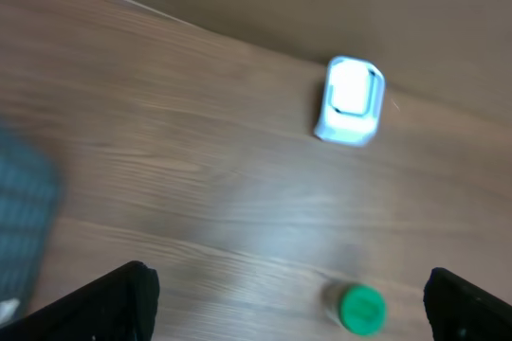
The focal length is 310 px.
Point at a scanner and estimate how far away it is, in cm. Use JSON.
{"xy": [349, 102], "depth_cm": 51.1}
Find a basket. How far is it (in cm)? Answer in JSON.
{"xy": [10, 223], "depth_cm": 33.0}
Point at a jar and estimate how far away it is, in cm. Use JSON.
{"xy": [363, 310], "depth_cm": 42.3}
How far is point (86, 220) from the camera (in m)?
0.45
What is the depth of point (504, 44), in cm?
47.2
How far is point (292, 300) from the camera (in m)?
0.49
